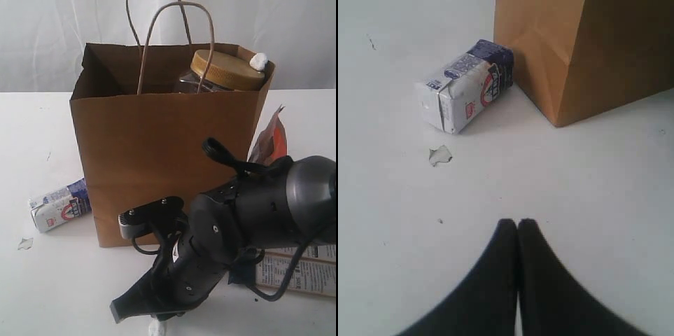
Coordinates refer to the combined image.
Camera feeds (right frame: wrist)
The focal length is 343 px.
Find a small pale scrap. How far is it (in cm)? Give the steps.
Pixel: (439, 156)
Endpoints: (428, 158), (451, 152)
Apparent span = √((451 − 428)² + (158 − 152)²) = 24 px
Physical span ≈ 2.0 cm
Depth = focal length × physical span ÷ apparent span = 343 × 2.0 ÷ 24 = 28.6 cm
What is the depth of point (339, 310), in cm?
21.1
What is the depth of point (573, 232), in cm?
26.3
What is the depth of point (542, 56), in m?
0.33
